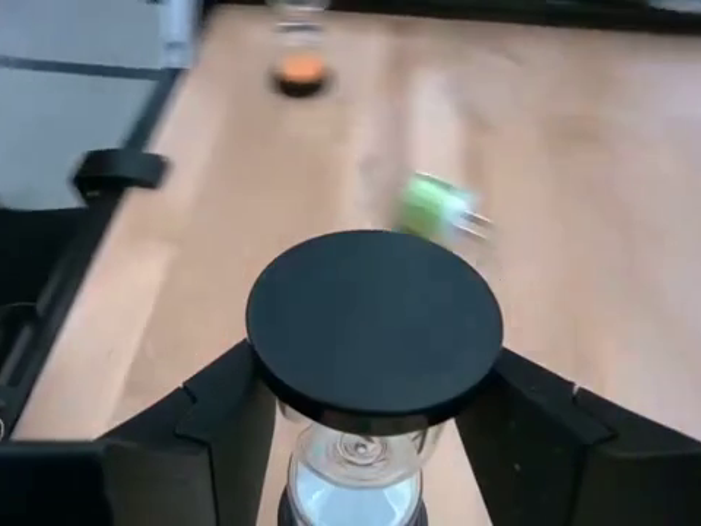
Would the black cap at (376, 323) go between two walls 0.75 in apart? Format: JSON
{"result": false}
